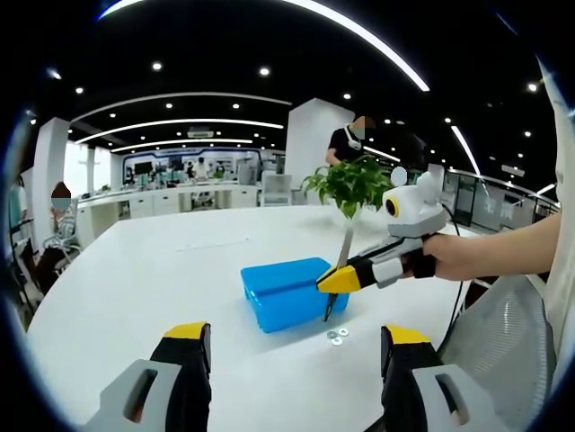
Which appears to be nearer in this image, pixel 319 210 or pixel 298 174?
pixel 319 210

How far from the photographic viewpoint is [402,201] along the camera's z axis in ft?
0.648

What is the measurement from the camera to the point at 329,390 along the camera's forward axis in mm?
161

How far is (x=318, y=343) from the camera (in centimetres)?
23.5

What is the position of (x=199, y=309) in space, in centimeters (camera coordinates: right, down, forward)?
(-16.9, 12.5, 27.3)

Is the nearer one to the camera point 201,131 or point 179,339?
point 179,339

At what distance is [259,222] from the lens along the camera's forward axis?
2.718 feet

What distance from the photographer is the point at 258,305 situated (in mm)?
231

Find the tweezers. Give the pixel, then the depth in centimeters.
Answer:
(346, 243), 22.1 centimeters

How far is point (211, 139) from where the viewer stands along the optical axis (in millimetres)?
4472

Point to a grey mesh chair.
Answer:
(503,325)

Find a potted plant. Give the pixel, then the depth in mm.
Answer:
[350,184], 675 mm

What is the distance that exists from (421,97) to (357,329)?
3551 mm

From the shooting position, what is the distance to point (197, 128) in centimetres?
416.3

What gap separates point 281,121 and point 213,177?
2.417 meters

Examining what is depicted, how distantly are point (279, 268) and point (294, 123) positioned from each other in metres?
3.821

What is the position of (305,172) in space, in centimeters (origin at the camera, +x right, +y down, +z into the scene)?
(13.1, -109.8, 317.7)

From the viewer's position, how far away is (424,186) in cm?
18.2

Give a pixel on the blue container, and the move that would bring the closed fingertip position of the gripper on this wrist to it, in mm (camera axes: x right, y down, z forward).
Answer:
[292, 292], offset (-15, 49, 236)

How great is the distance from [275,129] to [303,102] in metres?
1.765
